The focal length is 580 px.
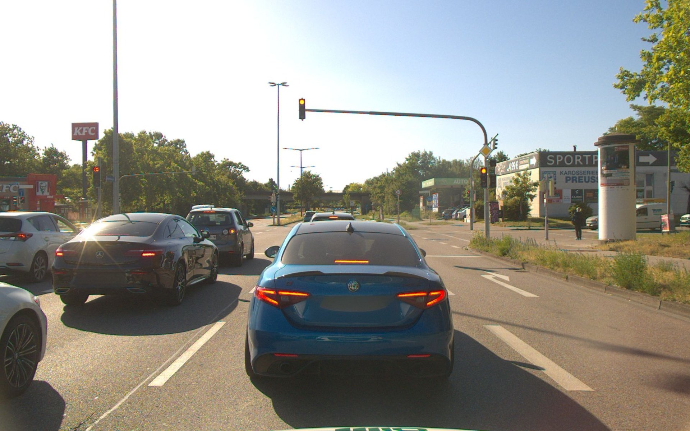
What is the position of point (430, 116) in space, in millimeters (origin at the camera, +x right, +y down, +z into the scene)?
(3416, -3906, 24797)

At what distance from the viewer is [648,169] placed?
55.8 m

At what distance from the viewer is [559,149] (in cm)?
5568

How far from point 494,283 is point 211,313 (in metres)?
6.89

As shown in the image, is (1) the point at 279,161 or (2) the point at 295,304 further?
(1) the point at 279,161

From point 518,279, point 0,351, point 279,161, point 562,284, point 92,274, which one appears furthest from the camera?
point 279,161

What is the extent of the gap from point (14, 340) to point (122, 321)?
352 centimetres

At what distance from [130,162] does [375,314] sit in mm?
71198

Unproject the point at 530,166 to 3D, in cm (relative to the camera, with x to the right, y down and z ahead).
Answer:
(1795, -438, 5794)

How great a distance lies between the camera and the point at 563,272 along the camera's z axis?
1428cm

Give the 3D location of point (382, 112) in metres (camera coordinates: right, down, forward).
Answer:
(1.36, -4.04, 24.72)

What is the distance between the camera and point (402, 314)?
4572 mm

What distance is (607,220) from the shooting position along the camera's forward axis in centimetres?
2272

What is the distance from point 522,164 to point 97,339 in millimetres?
57344

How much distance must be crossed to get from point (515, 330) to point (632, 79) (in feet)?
67.5

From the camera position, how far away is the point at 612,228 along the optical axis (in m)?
22.6

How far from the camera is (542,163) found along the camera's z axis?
182 ft

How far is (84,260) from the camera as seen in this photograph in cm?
846

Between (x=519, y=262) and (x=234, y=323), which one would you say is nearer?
(x=234, y=323)

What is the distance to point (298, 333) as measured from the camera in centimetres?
436

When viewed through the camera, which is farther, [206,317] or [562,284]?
[562,284]

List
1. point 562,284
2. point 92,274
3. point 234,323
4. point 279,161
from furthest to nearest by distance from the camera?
point 279,161 → point 562,284 → point 92,274 → point 234,323

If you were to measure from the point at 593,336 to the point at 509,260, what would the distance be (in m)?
11.2
